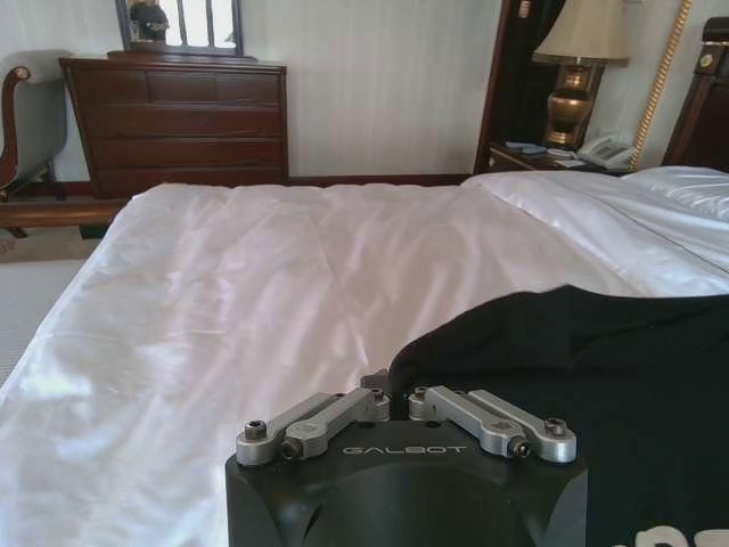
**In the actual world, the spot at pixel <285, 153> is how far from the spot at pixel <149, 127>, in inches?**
30.7 in

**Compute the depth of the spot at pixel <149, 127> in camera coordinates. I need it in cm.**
254.3 cm

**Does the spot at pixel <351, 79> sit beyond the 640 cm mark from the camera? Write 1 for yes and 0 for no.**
0

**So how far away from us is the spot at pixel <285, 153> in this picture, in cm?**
282.4 cm

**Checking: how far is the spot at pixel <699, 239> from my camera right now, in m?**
1.068 m

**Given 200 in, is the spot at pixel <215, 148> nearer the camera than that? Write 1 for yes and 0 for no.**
1

